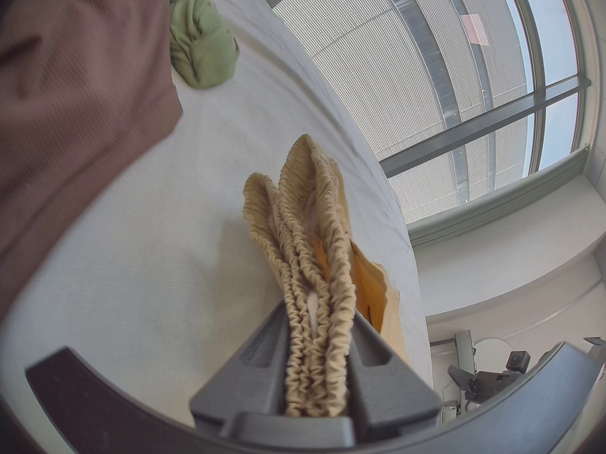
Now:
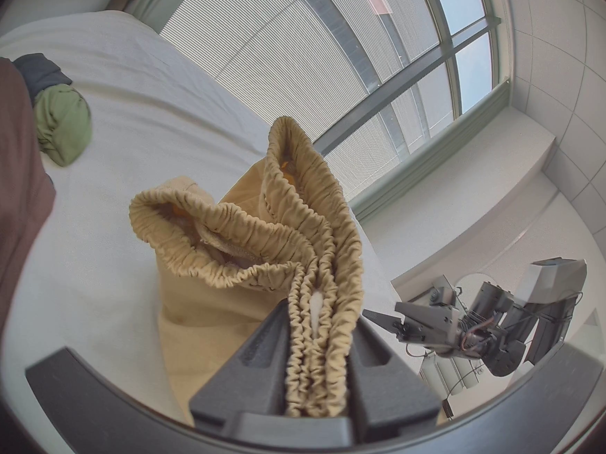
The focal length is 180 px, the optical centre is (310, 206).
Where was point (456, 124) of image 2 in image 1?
[529, 180]
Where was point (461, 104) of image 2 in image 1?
[539, 161]
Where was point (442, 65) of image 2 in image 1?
[532, 115]
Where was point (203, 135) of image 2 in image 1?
[322, 119]
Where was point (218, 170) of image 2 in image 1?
[334, 159]
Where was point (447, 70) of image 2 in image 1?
[535, 122]
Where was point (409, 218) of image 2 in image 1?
[457, 261]
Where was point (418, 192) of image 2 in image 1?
[475, 238]
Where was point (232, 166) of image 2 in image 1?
[343, 160]
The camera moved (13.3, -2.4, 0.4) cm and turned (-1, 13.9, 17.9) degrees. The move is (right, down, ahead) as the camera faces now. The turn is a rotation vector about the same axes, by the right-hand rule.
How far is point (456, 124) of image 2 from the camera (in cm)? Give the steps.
Match in image 1: (529, 180)
Lens distortion: too large to triangulate
Depth ≈ 145.6 cm
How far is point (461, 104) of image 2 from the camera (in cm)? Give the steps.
Match in image 1: (539, 161)
Lens distortion: too large to triangulate
Depth ≈ 150.4 cm
